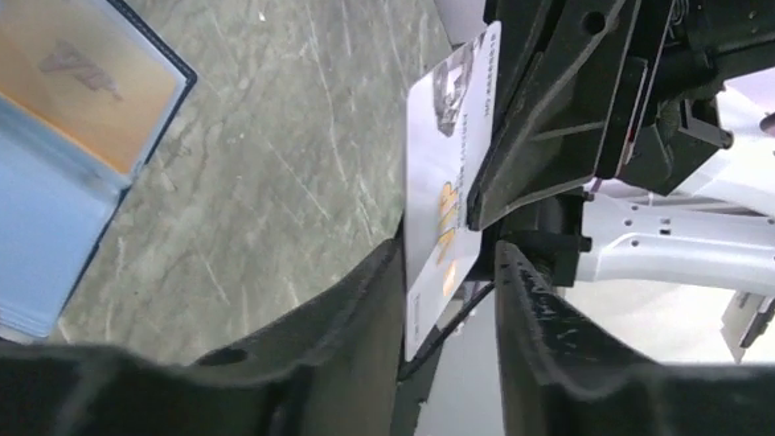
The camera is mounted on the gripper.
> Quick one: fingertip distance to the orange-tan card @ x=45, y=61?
18.4cm
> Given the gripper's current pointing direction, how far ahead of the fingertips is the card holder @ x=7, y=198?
4.1cm
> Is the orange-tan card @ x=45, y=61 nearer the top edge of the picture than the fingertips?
yes
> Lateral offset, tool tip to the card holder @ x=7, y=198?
16.2cm to the left
